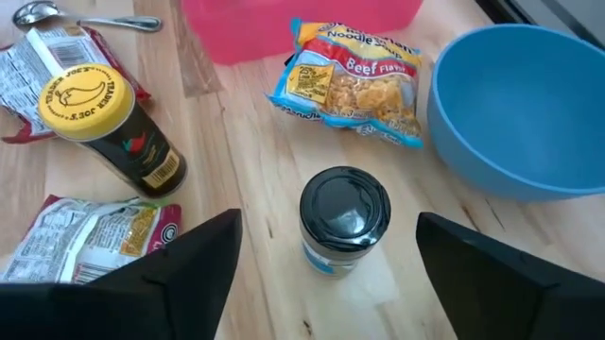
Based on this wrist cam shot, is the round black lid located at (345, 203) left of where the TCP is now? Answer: no
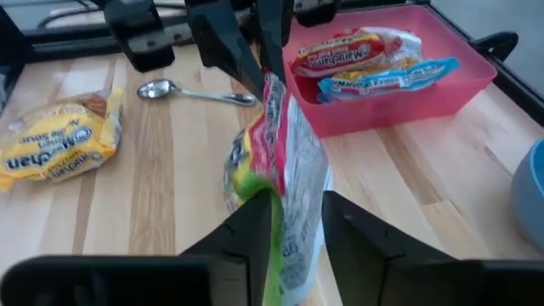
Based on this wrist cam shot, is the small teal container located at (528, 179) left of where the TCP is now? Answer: no
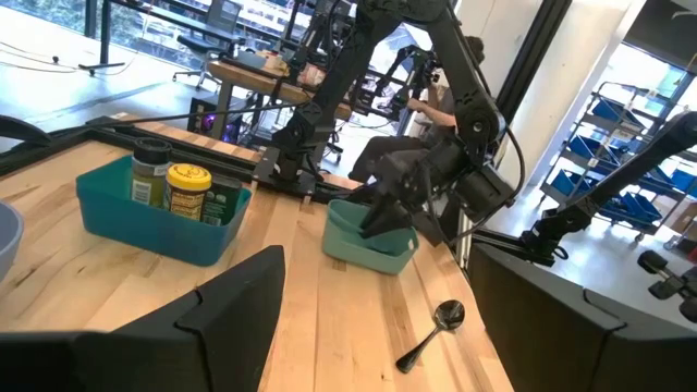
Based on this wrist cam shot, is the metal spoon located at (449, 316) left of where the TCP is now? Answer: no
